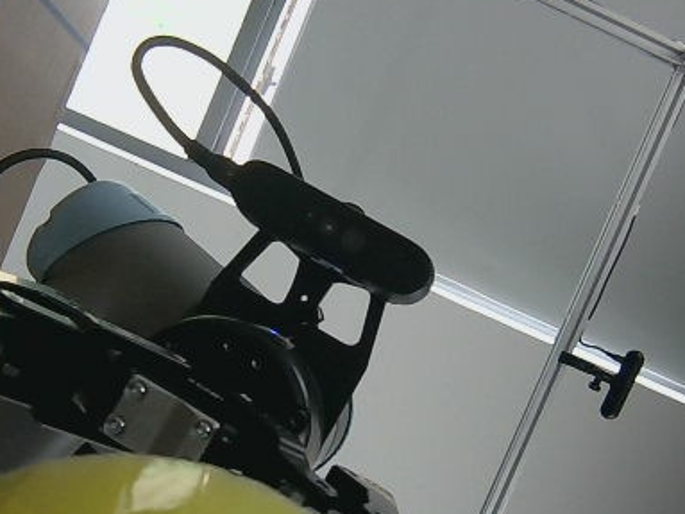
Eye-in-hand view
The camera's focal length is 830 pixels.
In the comparison between the point at (304, 192) and the point at (179, 496), the closer to the camera is the point at (179, 496).
From where the picture was taken, the point at (433, 169) is about 97 inches away.
Relative to the camera, the point at (13, 480) sits at a depth of 5 inches.
As far as I can tell, the point at (245, 405) is 10 inches from the camera.
Of the point at (356, 246) and the point at (555, 364), the camera is farther from the point at (555, 364).
